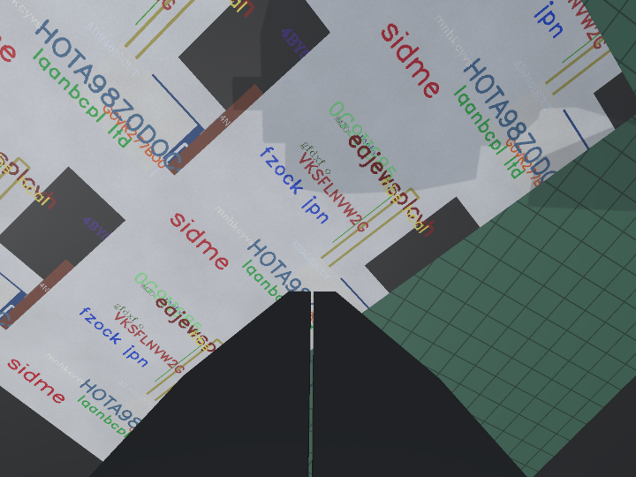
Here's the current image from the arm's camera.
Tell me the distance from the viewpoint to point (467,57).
~17.5 cm
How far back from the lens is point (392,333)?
~21.9 cm
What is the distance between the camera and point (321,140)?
~18.6 cm
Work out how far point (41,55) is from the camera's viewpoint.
~17.4 cm
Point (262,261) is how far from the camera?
~20.5 cm
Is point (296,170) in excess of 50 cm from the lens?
no
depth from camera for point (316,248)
~20.3 cm
